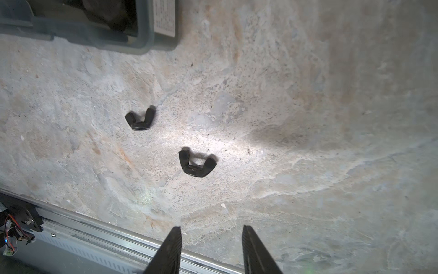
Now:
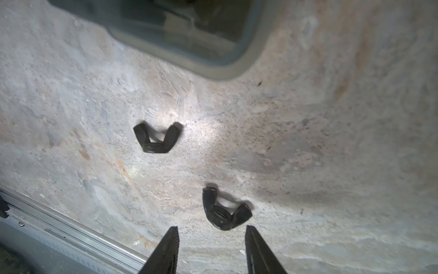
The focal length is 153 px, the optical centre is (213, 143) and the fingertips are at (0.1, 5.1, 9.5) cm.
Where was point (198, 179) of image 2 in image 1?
[175, 146]
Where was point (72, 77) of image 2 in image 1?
[84, 92]
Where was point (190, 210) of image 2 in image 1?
[176, 176]
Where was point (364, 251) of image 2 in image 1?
[302, 172]
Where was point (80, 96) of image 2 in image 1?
[89, 104]
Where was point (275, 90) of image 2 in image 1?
[201, 66]
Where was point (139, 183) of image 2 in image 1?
[137, 164]
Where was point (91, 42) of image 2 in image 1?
[92, 66]
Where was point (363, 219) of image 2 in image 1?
[288, 144]
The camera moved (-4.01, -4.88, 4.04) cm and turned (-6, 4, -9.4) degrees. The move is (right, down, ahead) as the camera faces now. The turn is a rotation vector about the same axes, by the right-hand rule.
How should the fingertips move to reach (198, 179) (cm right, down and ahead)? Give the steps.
Same point in image 1: (175, 146)
Lens distortion: small
Without the rotation = (175, 146) rotated by (6, -4, 9.4) degrees = (165, 123)
Shift in y = 123 − 179 = -56 px
Pixels from centre = 123 − 143 = -20 px
Depth = (focal length × move down − pixels from centre × move ahead) / shift = (153 × (-4.88) − (-20) × 4.04) / (-56) = (-746.64 − (-80.8)) / (-56) = -665.84 / (-56) = 11.9 cm
Right of the camera ≈ -1.1 cm
Down from the camera ≈ 2.5 cm
From the fingertips = (right, down, depth) − fingertips = (-1.1, 2.5, 11.9) − (0.1, 5.1, 9.5) = (-1.2, -2.6, 2.4) cm
Between the fingers? no
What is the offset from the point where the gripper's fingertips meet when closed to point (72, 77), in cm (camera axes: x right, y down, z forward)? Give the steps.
Same point in image 1: (84, 92)
Lens distortion: small
Without the rotation = (84, 92) rotated by (6, -4, 9.4) degrees = (70, 45)
Shift in y = 45 − 77 = -32 px
Pixels from centre = 45 − 143 = -98 px
Depth = (focal length × move down − pixels from centre × move ahead) / shift = (153 × (-4.88) − (-98) × 4.04) / (-32) = (-746.64 − (-395.92)) / (-32) = -350.72 / (-32) = 11.0 cm
Right of the camera ≈ -10.1 cm
Down from the camera ≈ -4.5 cm
From the fingertips = (right, down, depth) − fingertips = (-10.1, -4.5, 11.0) − (0.1, 5.1, 9.5) = (-10.2, -9.6, 1.5) cm
Between the fingers? no
